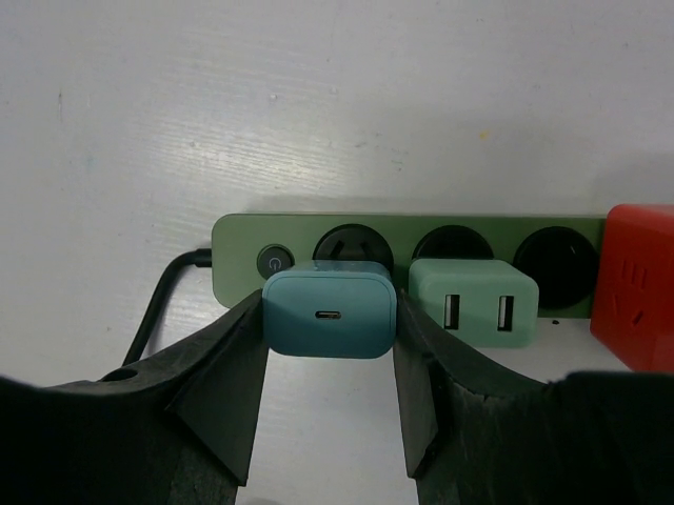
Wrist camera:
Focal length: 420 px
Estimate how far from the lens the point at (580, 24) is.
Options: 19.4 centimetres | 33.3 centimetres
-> 19.4 centimetres
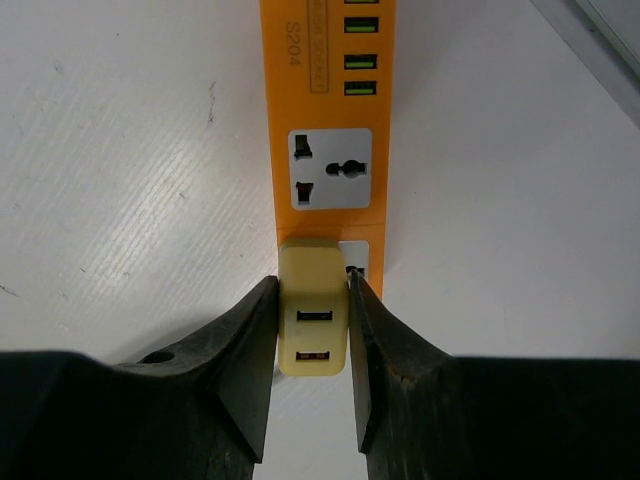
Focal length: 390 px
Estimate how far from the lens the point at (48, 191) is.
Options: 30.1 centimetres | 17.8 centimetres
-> 17.8 centimetres
